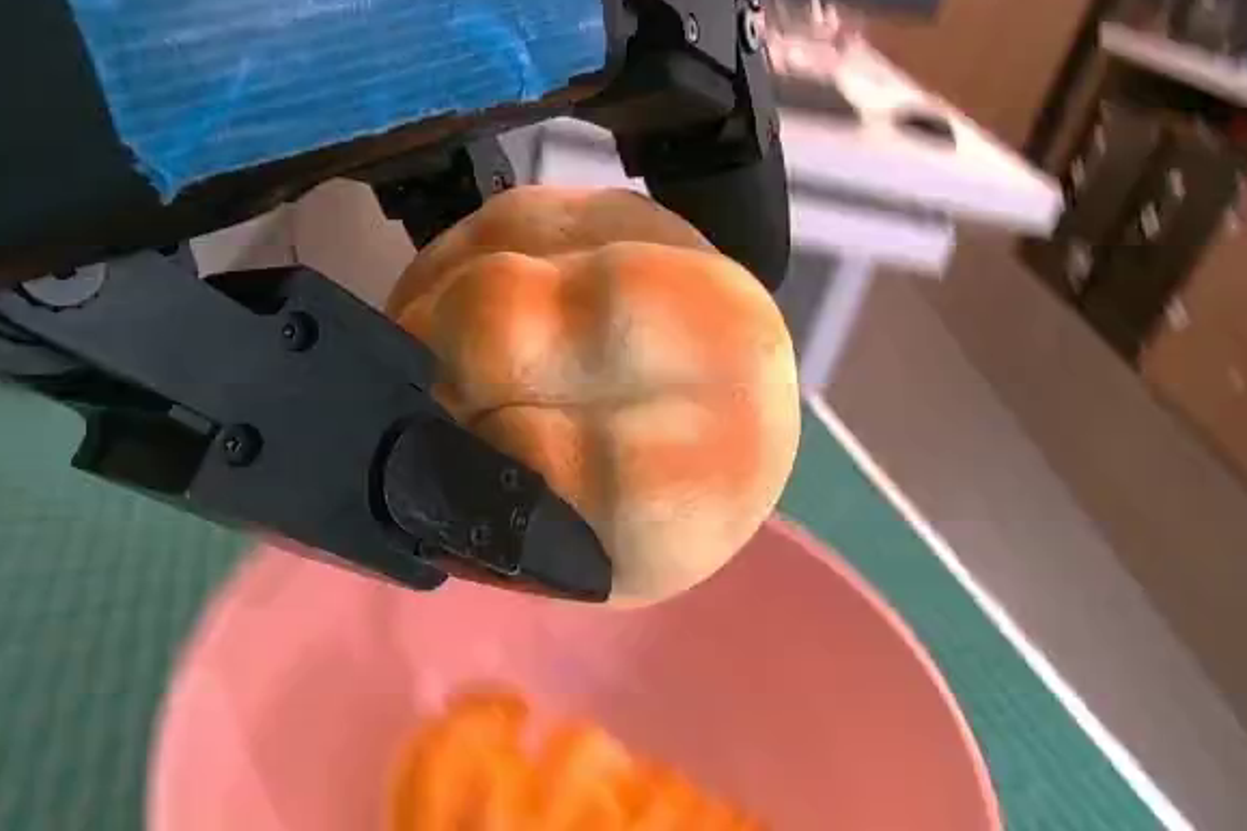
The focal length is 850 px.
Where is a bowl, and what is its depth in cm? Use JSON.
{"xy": [780, 685], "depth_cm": 26.7}
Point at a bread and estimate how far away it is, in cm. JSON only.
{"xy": [612, 351], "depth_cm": 10.9}
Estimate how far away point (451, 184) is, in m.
0.15
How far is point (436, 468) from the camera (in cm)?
9.2
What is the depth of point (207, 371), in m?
0.07
